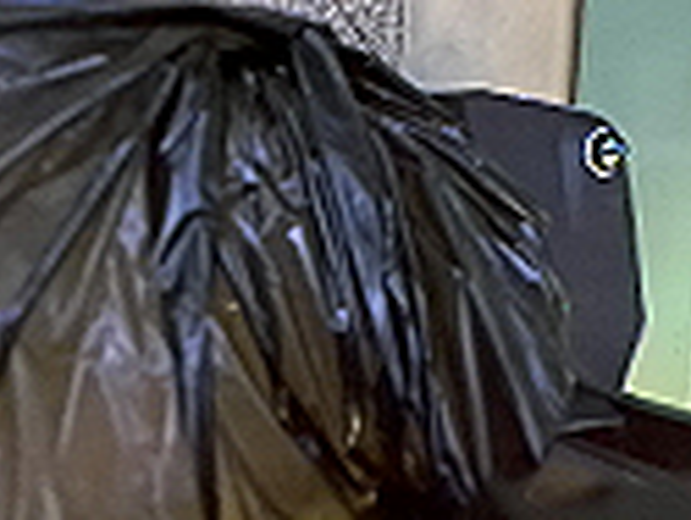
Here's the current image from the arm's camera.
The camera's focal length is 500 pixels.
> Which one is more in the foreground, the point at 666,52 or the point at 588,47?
point at 666,52
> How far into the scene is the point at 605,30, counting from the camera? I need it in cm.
83.8
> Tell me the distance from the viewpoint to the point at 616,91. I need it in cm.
81.6
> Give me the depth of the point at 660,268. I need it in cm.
73.5
